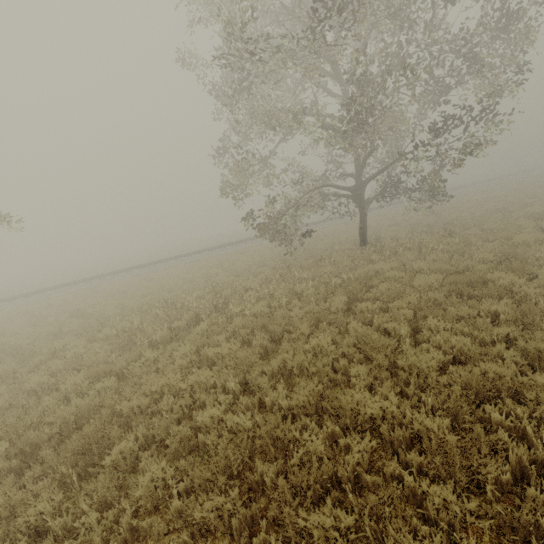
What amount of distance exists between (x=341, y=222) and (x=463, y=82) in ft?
59.5

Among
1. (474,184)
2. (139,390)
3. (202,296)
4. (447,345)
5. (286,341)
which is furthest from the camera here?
(474,184)

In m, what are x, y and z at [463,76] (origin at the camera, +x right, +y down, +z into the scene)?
(7.99, -8.13, 11.34)

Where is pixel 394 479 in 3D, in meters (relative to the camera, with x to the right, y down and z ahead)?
(1.61, 2.72, 3.55)

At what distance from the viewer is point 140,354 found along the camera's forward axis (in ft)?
27.4

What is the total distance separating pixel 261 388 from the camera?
571 cm

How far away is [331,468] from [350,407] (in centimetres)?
101

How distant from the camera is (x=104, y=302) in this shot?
1605 centimetres

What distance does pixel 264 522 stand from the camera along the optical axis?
3223 mm

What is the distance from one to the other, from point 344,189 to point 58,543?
15.4 meters

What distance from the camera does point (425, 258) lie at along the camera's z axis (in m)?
11.6

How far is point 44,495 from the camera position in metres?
3.71

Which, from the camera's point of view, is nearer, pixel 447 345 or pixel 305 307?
pixel 447 345

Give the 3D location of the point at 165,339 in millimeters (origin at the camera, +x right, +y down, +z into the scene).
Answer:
(-3389, 2147, 8641)

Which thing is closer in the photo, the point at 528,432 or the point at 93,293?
the point at 528,432

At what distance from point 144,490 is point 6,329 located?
1591 centimetres

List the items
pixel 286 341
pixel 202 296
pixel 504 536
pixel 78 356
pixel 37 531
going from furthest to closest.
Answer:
pixel 202 296, pixel 78 356, pixel 286 341, pixel 37 531, pixel 504 536

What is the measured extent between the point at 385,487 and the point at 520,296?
676cm

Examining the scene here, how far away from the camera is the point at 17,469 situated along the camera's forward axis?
4.81 meters

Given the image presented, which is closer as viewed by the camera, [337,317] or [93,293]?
[337,317]

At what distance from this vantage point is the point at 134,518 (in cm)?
341

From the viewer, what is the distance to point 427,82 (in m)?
12.1
